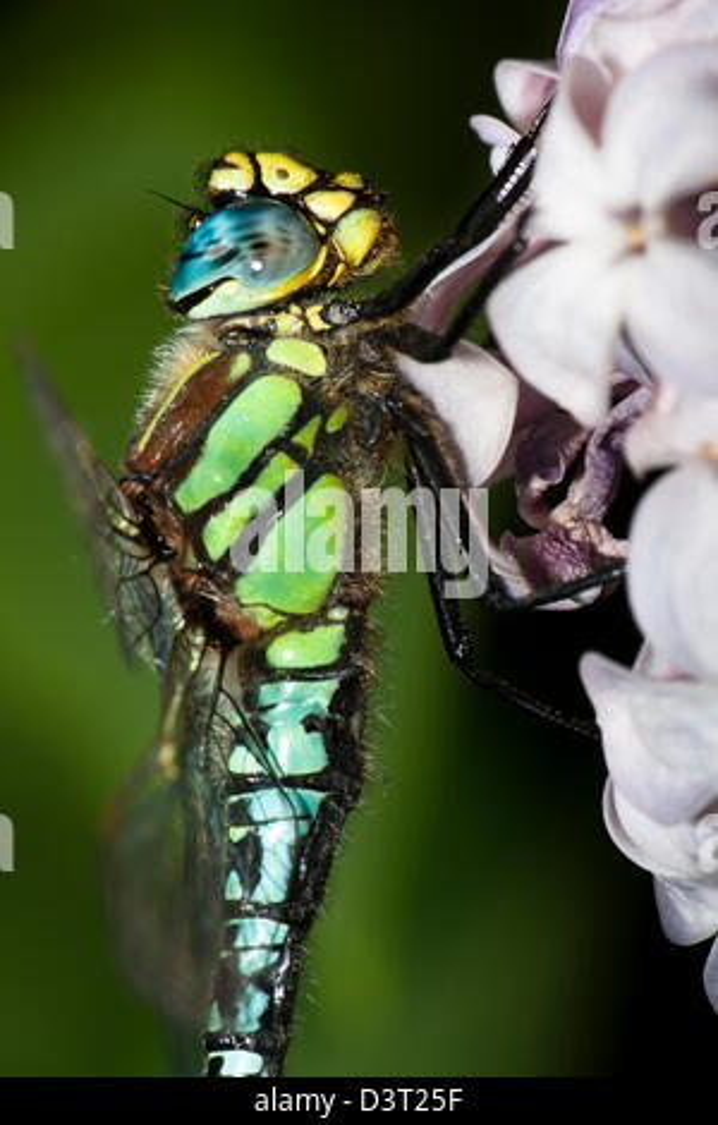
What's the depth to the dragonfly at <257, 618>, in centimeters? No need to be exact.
10cm

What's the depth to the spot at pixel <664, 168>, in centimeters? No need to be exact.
8cm

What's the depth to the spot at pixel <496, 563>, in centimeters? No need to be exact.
9cm

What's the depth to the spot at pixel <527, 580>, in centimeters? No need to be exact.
9cm

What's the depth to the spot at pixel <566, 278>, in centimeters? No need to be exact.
8cm

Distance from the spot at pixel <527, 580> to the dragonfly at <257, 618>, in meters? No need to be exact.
0.01m

